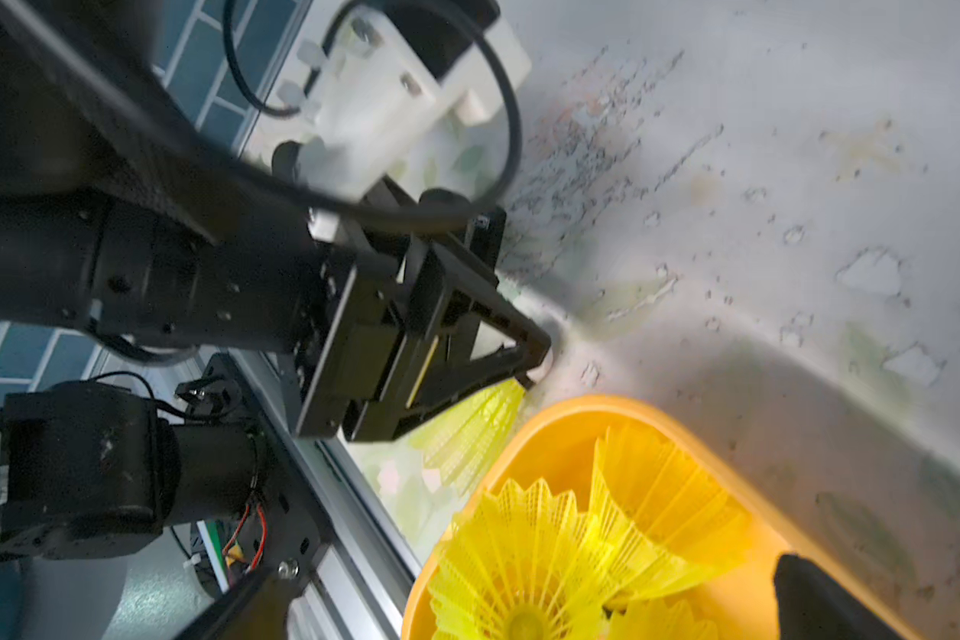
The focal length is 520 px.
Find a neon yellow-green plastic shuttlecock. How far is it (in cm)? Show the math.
Location: (515, 587)
Opposite edges: (436, 573), (602, 623)
Apparent size = sqrt((602 - 436)^2 + (623 - 573)^2) = 173 px
Real size ≈ 6.5 cm
Distance = focal length * real size / apparent size = 520 * 6.5 / 173 = 19.5 cm
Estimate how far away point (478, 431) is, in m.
0.287
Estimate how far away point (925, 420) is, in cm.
18.8
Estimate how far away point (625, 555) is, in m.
0.184
